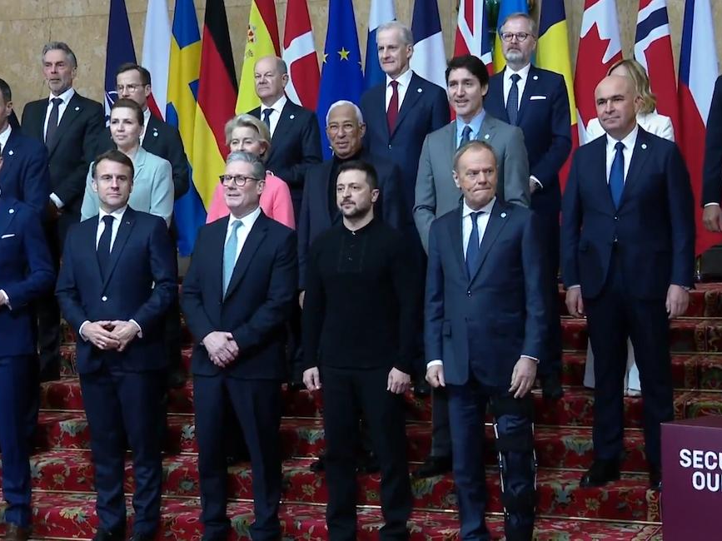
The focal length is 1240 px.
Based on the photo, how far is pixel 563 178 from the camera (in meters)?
6.51

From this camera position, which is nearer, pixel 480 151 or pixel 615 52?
pixel 480 151

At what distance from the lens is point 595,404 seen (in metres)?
4.41

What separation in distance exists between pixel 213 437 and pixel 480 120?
1.51 m

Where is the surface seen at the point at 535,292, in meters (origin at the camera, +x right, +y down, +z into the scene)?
(0.56, 0.07, 4.01)

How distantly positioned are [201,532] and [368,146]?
1634mm

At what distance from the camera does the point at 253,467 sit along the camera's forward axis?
4394mm

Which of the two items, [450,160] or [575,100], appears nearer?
[450,160]

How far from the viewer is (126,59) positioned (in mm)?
7392

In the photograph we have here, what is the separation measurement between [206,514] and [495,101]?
6.47ft

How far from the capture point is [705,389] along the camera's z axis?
5.10m

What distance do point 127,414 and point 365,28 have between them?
395 centimetres

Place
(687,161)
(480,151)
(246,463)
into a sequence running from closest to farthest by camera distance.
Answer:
(480,151) < (246,463) < (687,161)

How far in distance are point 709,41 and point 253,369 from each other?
10.9 ft

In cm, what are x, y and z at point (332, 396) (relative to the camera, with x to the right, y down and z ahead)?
(-10, 43, 424)

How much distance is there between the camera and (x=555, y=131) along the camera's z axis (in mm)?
4864

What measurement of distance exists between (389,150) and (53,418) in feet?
6.57

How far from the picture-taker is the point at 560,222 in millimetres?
5196

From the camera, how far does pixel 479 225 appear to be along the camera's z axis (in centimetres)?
413

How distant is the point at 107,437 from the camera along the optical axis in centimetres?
458

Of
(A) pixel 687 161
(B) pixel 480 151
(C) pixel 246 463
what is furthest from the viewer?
(A) pixel 687 161

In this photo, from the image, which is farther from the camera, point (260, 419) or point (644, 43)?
point (644, 43)

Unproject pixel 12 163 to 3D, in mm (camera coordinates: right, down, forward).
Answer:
(-1438, -442, 5134)
